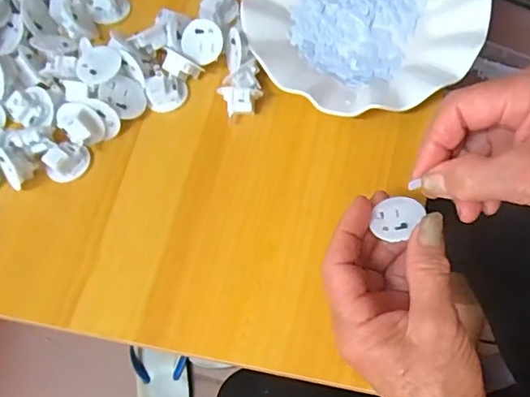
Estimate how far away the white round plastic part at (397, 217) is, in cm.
31.4
